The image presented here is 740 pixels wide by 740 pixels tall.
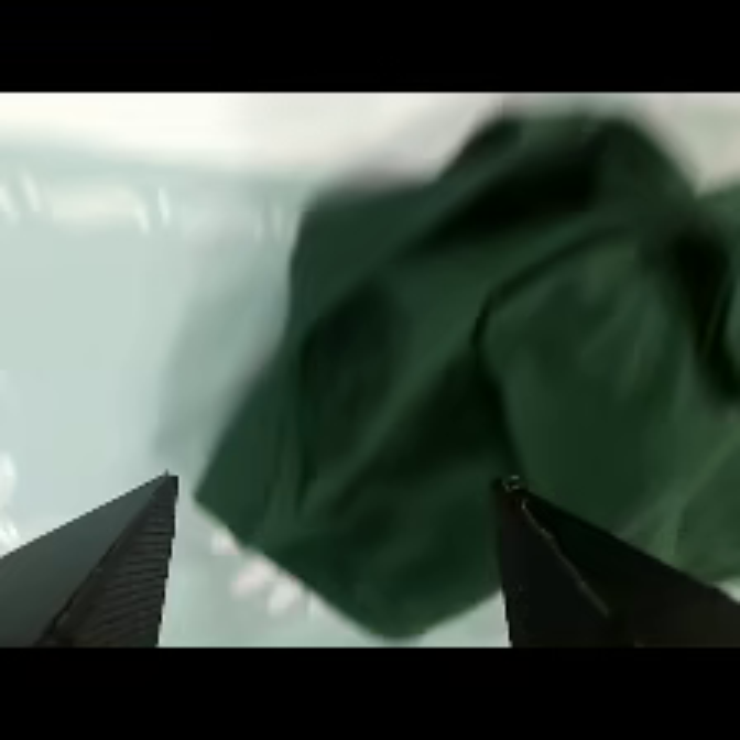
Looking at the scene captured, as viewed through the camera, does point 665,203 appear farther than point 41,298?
Yes

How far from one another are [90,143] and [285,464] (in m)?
0.12

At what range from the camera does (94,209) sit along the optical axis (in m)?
0.21

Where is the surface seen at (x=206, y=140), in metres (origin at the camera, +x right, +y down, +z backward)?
(-0.038, -0.067, -0.218)

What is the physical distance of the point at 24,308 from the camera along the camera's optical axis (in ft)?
0.71

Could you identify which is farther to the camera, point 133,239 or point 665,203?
point 665,203

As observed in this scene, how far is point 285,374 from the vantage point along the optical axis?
265mm

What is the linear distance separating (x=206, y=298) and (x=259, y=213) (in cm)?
3.0

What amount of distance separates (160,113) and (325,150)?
0.164ft

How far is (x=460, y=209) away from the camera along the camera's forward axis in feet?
0.86

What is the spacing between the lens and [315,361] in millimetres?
268

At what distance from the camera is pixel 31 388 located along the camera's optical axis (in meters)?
0.23

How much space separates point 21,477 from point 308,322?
3.97 inches

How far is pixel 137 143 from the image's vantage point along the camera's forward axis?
21.1cm

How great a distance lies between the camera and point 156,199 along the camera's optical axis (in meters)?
0.22

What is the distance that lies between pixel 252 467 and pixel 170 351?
56mm

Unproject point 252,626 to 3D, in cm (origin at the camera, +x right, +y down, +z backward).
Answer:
(-3.7, 9.8, -31.9)

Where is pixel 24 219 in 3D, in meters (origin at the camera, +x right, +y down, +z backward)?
(-0.083, -0.043, -0.206)

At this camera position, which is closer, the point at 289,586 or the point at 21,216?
the point at 21,216

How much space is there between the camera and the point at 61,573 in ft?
0.27

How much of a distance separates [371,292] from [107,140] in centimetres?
9.5
